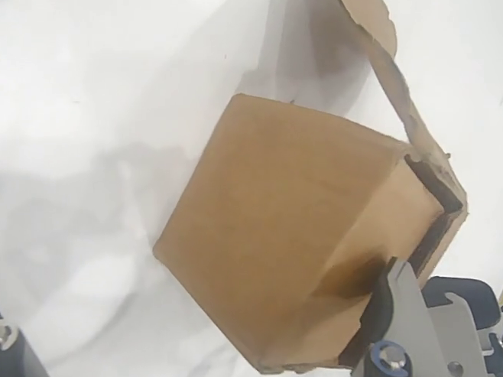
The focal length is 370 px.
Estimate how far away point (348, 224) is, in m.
0.110
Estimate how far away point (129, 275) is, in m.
0.175
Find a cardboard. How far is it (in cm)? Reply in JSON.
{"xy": [294, 207], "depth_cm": 12.5}
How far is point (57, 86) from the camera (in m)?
0.121
